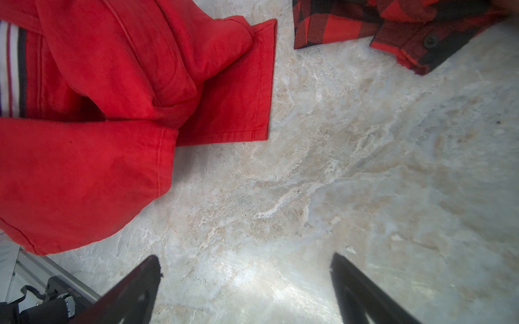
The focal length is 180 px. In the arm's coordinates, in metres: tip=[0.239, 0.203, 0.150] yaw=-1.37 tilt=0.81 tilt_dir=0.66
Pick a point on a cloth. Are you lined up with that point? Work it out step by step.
Cloth: at (422, 30)
Spot straight below the gripper: (295, 232)
Error right in the image ≈ 0.141 m
Error up in the image ≈ 0.182 m
Image right, in the arm's axes = (cos(yaw), sin(yaw)) = (cos(-1.37), sin(-1.37)) = (0.199, -0.980)
Image up, in the arm's axes = (-sin(yaw), cos(yaw)) = (0.980, 0.199)
Move = error right * image right + error up * image up = 0.141 * (0.199, -0.980) + 0.182 * (0.980, 0.199) = (0.206, -0.102) m
Target = tip + move = (0.239, 0.203) + (0.206, -0.102) = (0.445, 0.101) m
Length of the move = sqrt(0.206^2 + (-0.102)^2) = 0.230 m
Lined up (within 0.02 m)? 0.230 >= 0.02, so no
